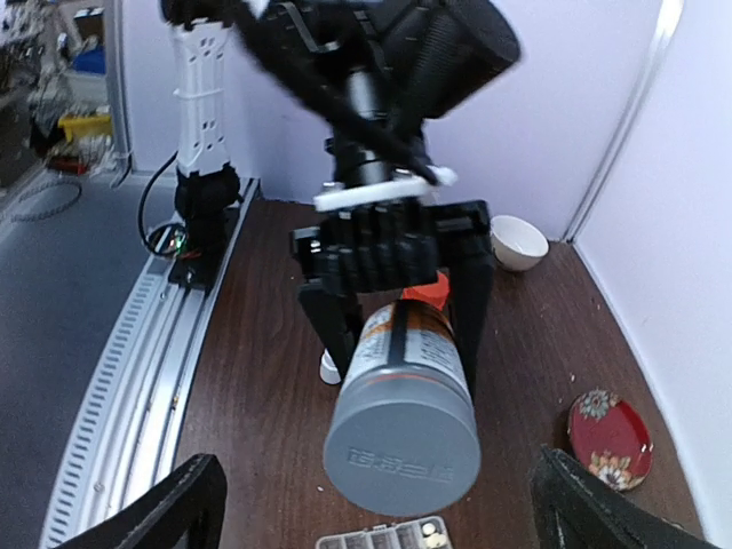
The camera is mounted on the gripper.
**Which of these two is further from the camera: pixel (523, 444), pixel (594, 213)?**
Pixel (594, 213) is the more distant one.

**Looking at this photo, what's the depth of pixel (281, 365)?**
It's roughly 18.0 inches from the lens.

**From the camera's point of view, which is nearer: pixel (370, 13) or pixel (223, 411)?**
Closer: pixel (370, 13)

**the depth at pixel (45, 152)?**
27.3 inches or so.

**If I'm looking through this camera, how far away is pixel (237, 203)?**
Pixel (237, 203) sits about 27.0 inches away.

